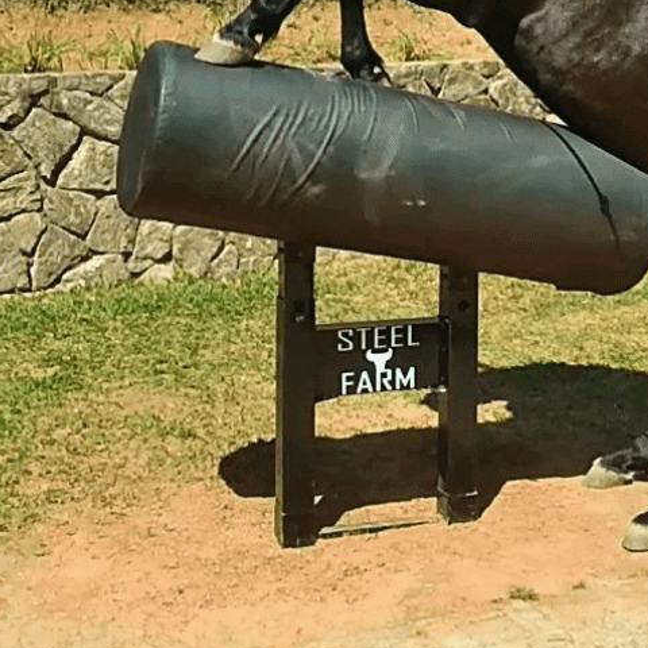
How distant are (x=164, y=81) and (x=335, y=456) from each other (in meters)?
1.96

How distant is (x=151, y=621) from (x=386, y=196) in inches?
53.8

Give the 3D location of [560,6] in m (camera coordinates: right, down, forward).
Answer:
(0.73, -0.98, 4.77)

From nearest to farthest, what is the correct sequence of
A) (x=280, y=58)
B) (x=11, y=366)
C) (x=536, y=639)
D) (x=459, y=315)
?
(x=536, y=639) < (x=459, y=315) < (x=11, y=366) < (x=280, y=58)

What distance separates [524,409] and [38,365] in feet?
6.81

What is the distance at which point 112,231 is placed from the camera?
8097 millimetres

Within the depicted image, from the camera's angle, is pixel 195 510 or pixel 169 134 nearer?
pixel 169 134

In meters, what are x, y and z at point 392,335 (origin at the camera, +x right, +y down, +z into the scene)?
(0.22, 0.04, 5.13)

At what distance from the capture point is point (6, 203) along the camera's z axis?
7.85 meters

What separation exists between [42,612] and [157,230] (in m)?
3.84

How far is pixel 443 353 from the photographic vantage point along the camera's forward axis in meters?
5.24

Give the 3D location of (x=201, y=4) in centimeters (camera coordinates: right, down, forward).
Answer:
(-78, -202, 996)

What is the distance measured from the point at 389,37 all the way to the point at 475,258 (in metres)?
5.49

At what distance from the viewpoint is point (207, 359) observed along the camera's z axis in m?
7.03

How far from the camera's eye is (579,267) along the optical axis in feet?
16.2

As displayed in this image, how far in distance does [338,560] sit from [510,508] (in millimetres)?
765

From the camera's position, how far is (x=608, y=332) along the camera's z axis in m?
7.80

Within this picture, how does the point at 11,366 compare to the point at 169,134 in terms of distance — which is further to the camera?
the point at 11,366

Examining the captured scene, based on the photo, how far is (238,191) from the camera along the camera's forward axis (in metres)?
4.53

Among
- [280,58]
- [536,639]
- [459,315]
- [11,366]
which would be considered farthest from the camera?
[280,58]

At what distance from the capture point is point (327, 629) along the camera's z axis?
4421 mm

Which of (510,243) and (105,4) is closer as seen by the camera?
(510,243)

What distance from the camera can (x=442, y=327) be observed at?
205 inches
